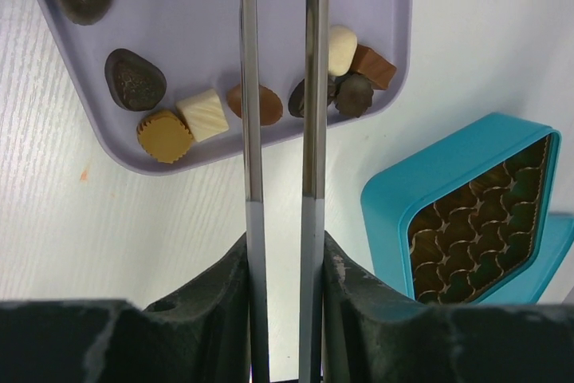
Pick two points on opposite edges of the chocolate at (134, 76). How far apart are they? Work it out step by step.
True size ≈ 2.8 cm
Opposite edges: (118, 104), (145, 60)
Size in the image = sqrt((145 - 118)^2 + (104 - 60)^2) = 52 px
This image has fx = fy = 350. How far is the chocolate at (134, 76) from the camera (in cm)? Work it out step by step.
Depth = focal length * true size / size in the image = 350 * 2.8 / 52 = 18.8 cm
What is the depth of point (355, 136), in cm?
28.4
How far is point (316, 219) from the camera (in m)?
0.106
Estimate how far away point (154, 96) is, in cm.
19.0
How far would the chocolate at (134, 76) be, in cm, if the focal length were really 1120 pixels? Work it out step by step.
Depth = focal length * true size / size in the image = 1120 * 2.8 / 52 = 60.3 cm
